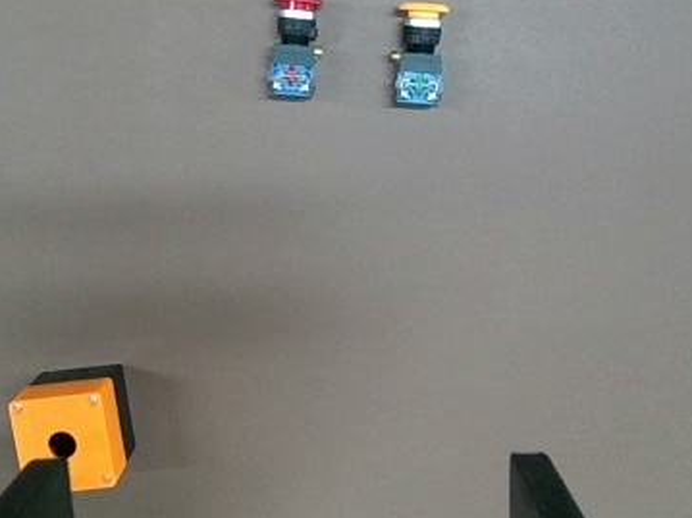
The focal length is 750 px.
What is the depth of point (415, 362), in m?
0.629
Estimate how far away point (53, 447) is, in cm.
57.5
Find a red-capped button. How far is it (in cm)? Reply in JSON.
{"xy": [290, 0], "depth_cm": 56.0}
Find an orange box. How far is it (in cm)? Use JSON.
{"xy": [62, 416], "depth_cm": 56.5}
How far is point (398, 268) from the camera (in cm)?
61.7
